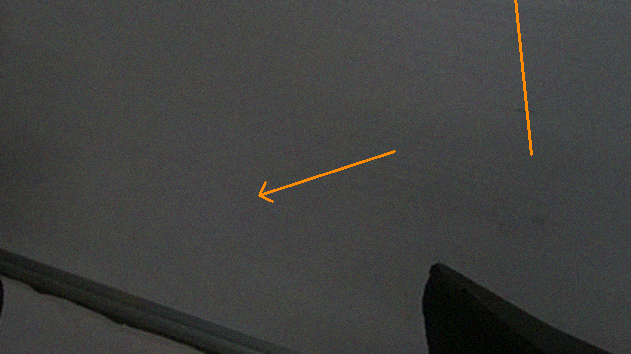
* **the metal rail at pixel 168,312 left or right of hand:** left
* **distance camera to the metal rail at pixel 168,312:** 17 inches
